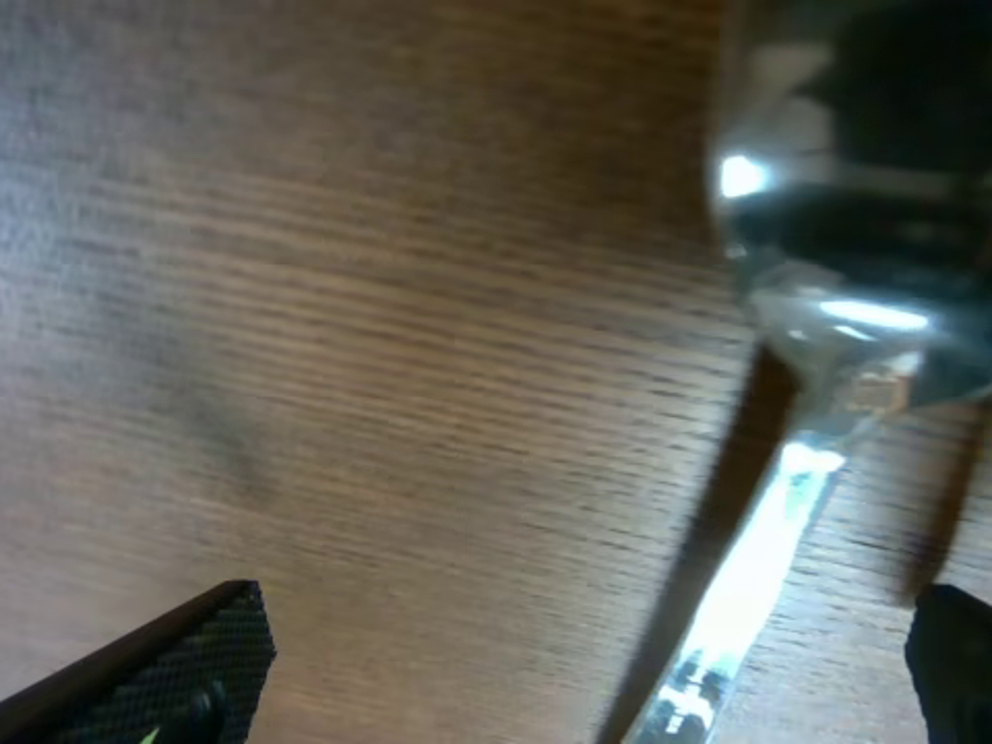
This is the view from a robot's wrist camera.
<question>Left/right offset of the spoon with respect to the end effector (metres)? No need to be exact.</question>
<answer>0.04 right</answer>
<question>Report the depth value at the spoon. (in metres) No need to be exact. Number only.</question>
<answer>0.06</answer>
